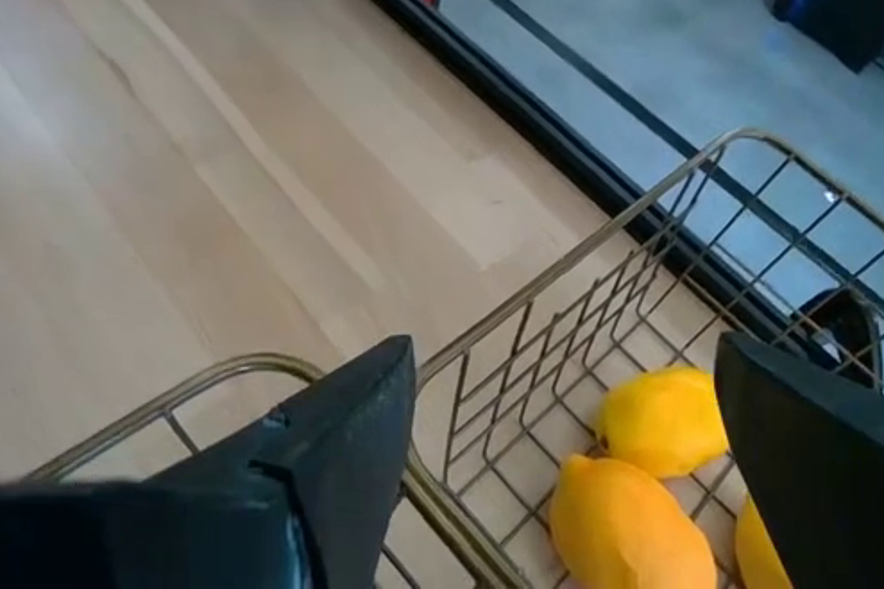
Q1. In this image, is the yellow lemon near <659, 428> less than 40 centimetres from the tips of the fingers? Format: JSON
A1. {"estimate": true}

